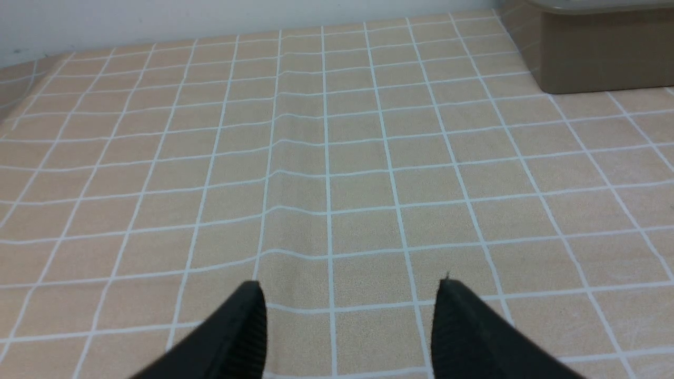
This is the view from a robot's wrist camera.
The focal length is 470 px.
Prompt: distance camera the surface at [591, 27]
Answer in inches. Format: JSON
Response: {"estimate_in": 13.3}

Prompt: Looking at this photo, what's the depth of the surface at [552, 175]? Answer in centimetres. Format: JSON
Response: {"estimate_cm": 33.1}

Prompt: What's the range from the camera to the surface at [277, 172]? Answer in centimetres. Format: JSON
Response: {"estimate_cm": 35.8}

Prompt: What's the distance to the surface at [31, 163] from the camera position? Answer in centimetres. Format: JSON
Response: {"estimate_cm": 39.2}

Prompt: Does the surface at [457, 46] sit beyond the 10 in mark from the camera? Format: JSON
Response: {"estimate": true}

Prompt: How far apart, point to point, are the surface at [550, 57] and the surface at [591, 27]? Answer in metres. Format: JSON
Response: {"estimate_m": 0.038}

